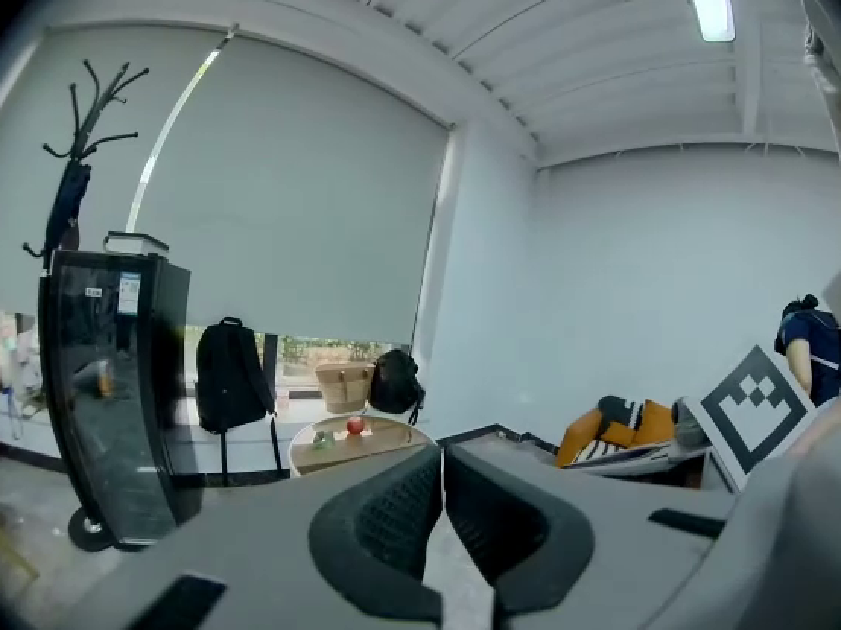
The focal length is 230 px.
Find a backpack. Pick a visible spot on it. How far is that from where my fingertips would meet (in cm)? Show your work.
Where the fingertips would meet: pixel (455, 439), depth: about 11.0 cm
Backpack: pixel (393, 393), depth: about 133.6 cm
Ahead = object depth - fingertip depth = 133.6 - 11.0 = 122.6 cm
Right of the fingertips: about -28.6 cm
Down from the fingertips: about 30.5 cm
Straight-line distance = sqrt(ahead^2 + right^2 + down^2) = sqrt(122.6^2 + (-28.6)^2 + 30.5^2) = 129.5 cm
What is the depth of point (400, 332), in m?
1.636
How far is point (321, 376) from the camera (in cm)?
120.0
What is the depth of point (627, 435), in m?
1.264
